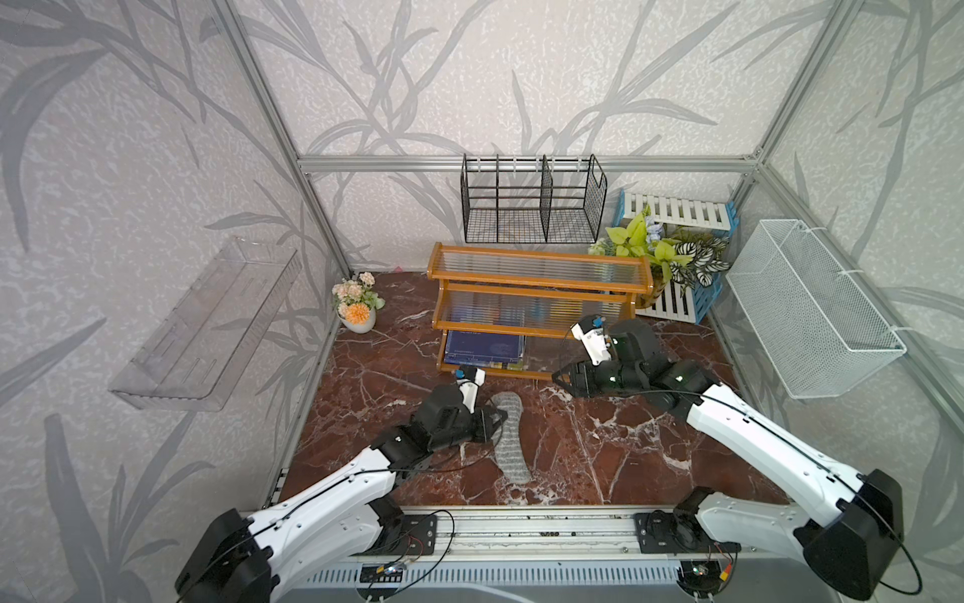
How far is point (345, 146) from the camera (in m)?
0.94
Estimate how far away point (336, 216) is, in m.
1.10
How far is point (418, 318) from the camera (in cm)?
111.3
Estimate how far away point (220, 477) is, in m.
0.74
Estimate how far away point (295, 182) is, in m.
0.98
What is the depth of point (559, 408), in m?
0.93
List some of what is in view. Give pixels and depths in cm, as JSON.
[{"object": "orange wooden three-tier bookshelf", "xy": [497, 311], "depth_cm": 107.6}, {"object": "black wire mesh organizer", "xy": [522, 199], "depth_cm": 107.2}, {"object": "flower bouquet in white pot", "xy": [356, 301], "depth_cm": 99.9}, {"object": "white blue wooden crate", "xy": [689, 302], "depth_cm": 112.9}, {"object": "aluminium base rail", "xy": [572, 536], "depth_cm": 76.2}, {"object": "black white variegated plant", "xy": [705, 249], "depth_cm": 91.3}]
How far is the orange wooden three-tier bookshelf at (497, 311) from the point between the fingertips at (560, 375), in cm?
36.6
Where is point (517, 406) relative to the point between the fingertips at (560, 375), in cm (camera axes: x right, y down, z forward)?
-8.5, 8.1, 6.2
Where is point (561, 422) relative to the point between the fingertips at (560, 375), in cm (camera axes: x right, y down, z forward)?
2.4, 14.5, 14.9
